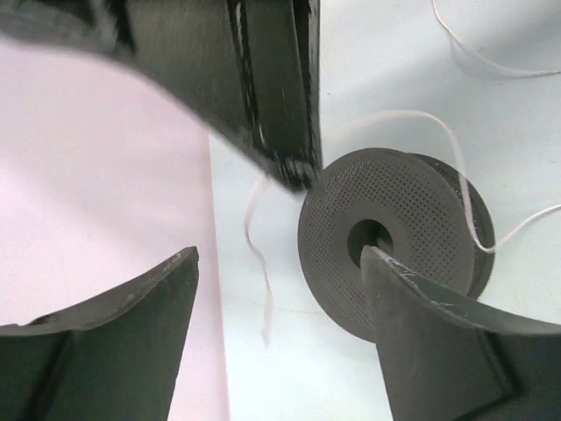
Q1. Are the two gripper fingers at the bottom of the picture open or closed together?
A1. Open, with a gap between them

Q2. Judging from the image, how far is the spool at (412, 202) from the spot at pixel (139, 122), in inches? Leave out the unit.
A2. 19.4

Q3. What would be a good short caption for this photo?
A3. Black spool and pale strands near a gripper

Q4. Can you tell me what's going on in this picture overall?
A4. A close-up view looks past dark gripper parts at a black, round spool-like object with a hole in its middle. Thin whitish strands curve around it on a pale surface. A plain pinkish area fills the left side.

